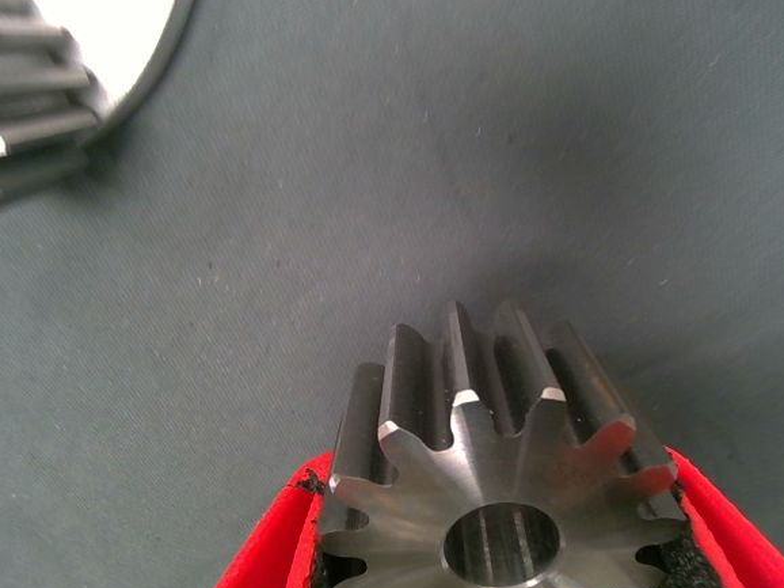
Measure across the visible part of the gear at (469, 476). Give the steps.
Actual span ≈ 4.5 cm
Edges: (331, 476), (673, 476)
Apparent span = 673 - 331 = 342 px
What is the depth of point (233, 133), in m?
0.112
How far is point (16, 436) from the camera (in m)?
0.154
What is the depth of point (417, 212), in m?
0.121
